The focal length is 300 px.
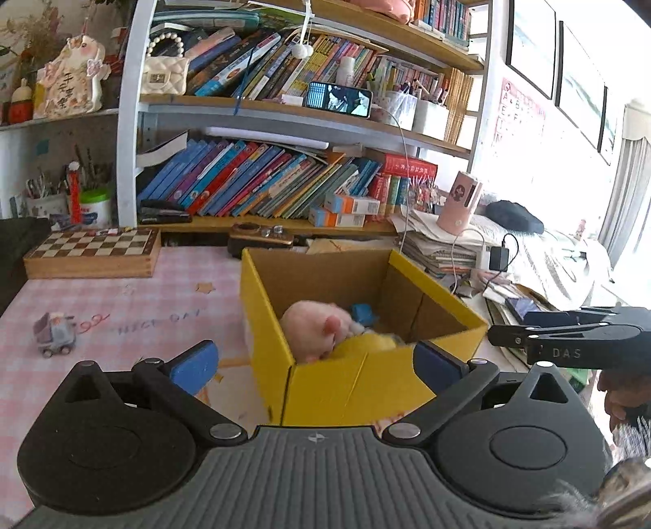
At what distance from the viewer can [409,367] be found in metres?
0.277

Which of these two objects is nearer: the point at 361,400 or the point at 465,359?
the point at 361,400

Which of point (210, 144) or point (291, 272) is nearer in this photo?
point (291, 272)

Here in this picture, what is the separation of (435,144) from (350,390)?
78.8cm

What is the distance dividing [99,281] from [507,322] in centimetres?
75.6

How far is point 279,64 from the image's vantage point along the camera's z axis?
24.20 inches

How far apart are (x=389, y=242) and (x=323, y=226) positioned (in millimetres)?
194

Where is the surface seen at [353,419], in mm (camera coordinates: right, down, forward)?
(41, 155, 289)

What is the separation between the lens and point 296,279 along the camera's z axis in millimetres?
437

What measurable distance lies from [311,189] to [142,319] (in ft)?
1.795

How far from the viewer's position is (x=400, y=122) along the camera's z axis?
2.276 feet

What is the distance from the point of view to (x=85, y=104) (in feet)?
1.361

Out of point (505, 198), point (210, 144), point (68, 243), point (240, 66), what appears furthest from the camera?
point (505, 198)

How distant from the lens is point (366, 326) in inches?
18.62

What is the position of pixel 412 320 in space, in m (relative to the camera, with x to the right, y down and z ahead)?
(0.147, 0.074, 0.436)

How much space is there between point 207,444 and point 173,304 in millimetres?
442

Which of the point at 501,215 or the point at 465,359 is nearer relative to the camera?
the point at 465,359

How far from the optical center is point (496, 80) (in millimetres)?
1041

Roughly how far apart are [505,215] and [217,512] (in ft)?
5.039

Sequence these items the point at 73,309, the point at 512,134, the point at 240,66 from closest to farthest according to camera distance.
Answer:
the point at 73,309 → the point at 240,66 → the point at 512,134

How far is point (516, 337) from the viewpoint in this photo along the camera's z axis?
0.657 ft

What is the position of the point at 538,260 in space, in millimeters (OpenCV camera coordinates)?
(1184, -56, 1286)

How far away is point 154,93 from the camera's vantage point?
492 millimetres
